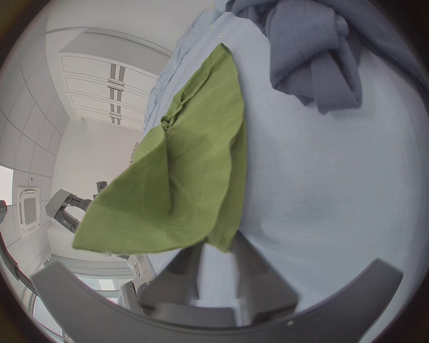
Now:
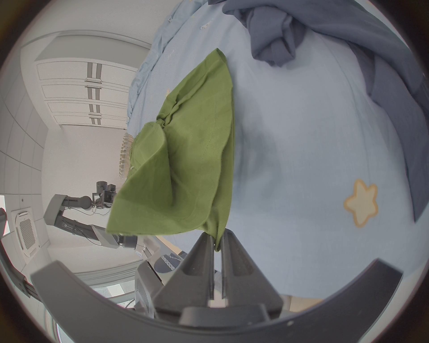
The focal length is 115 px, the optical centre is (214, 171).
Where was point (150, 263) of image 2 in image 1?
[135, 285]
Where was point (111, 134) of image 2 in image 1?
[128, 135]
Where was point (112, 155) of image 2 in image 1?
[127, 155]
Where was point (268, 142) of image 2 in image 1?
[270, 248]
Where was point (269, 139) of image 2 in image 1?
[272, 245]
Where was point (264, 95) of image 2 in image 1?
[284, 165]
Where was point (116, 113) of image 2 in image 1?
[135, 116]
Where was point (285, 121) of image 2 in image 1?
[307, 228]
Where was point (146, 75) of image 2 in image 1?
[164, 85]
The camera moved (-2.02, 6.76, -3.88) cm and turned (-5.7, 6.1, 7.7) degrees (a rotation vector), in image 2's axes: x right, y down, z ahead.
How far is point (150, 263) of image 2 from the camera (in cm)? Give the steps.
Match in image 1: (135, 285)
Lens distortion: too large to triangulate
Depth by eye ≈ 24.4 cm
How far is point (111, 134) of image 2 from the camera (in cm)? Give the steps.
Match in image 1: (128, 135)
Lens distortion: too large to triangulate
Depth by eye ≈ 193.8 cm
